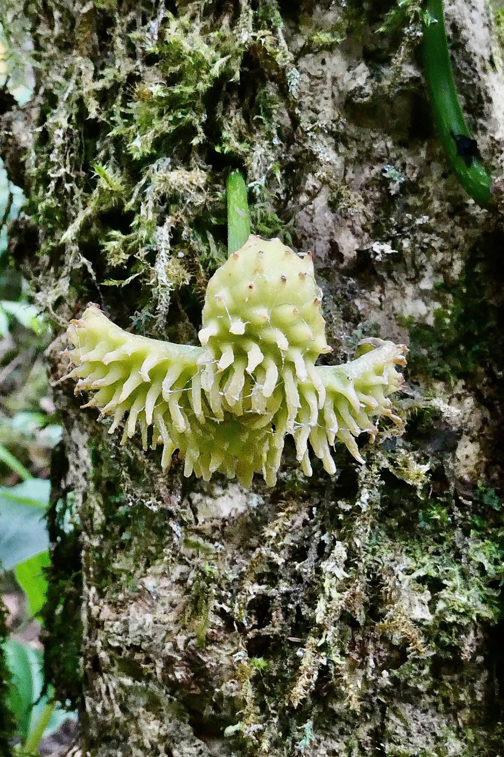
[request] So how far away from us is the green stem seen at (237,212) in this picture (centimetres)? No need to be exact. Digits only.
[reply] 17
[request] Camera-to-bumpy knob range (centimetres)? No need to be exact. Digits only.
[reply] 14
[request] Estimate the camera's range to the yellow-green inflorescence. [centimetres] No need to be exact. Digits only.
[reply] 15
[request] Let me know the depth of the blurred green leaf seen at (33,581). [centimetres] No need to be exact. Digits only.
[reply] 29
